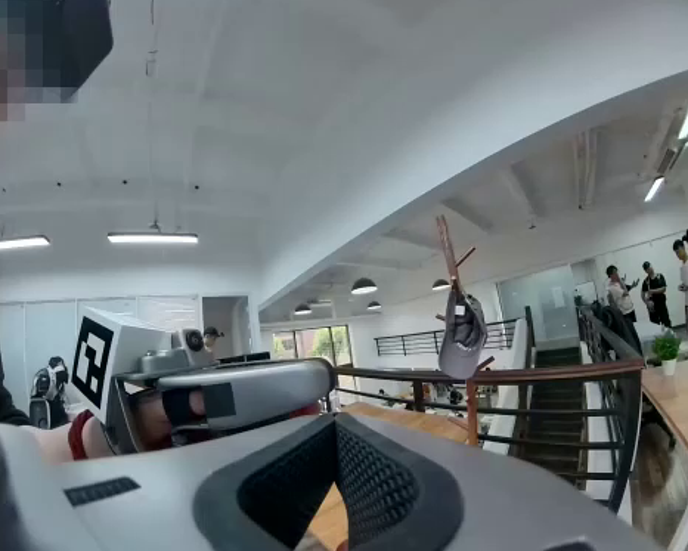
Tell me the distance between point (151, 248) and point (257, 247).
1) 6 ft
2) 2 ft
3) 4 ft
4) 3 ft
1
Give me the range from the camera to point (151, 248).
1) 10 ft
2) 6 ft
1
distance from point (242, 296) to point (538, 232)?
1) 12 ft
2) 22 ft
2
